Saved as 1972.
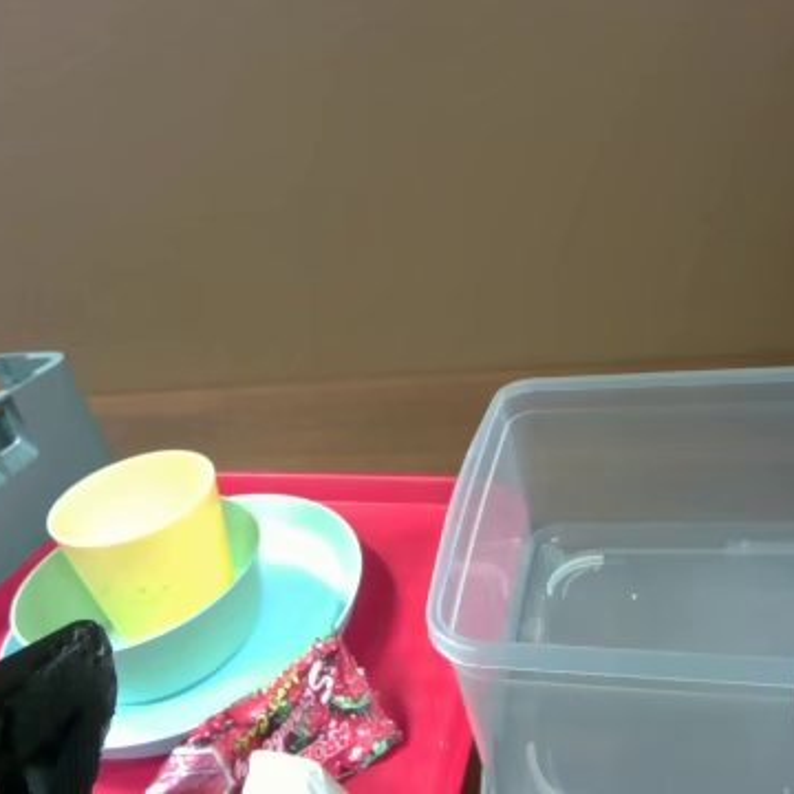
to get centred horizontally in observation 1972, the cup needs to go right.
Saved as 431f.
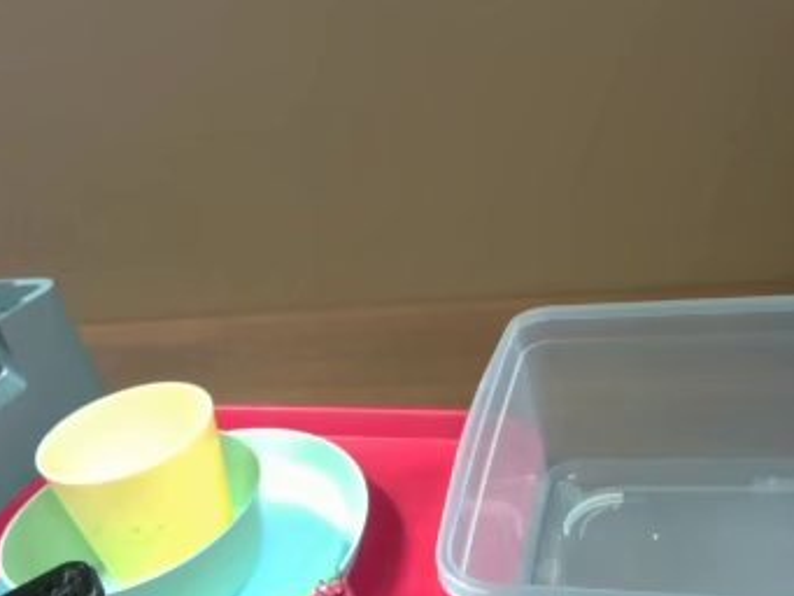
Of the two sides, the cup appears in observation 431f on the left.
